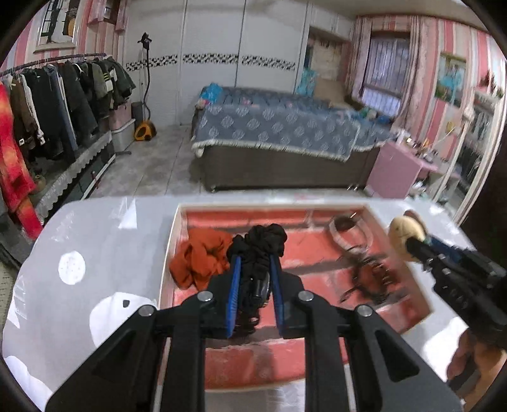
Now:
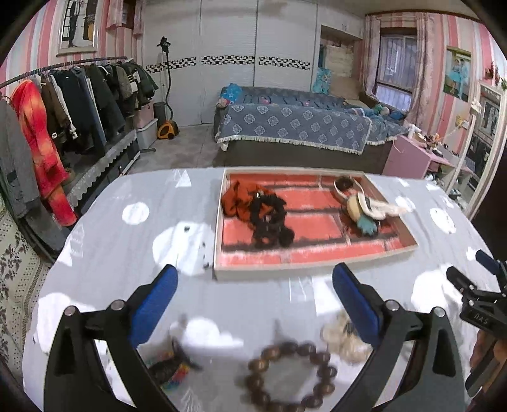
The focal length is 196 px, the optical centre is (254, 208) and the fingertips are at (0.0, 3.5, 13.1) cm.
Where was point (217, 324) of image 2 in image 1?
out of view
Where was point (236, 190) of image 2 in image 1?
[189, 257]
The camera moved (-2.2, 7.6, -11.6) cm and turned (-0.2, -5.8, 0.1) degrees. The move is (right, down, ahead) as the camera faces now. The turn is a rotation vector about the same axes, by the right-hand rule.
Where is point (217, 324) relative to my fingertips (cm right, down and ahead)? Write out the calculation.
Same point in image 1: out of view, so can't triangulate
Depth: about 19.5 cm
Right of the camera: about -4.3 cm
Down from the camera: about 13.5 cm
From the fingertips = (right, down, depth) - fingertips = (-4.3, 13.5, 19.5) - (0.0, 3.5, 13.1) = (-4.3, 10.0, 6.4) cm
Would the fingertips close on that exact spot? no
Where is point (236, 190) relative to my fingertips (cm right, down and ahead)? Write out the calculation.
Same point in image 1: (189, 257)
Lens distortion: small
Corrected for the turn = (189, 257) rotated by (0.2, 5.8, -0.1) degrees = (211, 255)
Disparity in y = 255 - 190 = 65 px
Pixels from centre = 255 - 208 = 47 px
Depth = (focal length * move down - pixels from centre * move ahead) / disparity = (196 * 7.6 - 47 * (-11.6)) / 65 = (1489.6 - (-545.2)) / 65 = 2034.8 / 65 = 31.3 cm
Right of the camera = (x - centre x) * depth / focal length = (236 - 254) * 31.3 / 196 = -2.9 cm
Down from the camera = (y - centre y) * depth / focal length = (190 - 208) * 31.3 / 196 = -2.9 cm
From the fingertips = (right, down, depth) - fingertips = (-2.9, -2.9, 31.3) - (0.0, 3.5, 13.1) = (-2.9, -6.4, 18.2) cm
Would the fingertips close on that exact spot? no
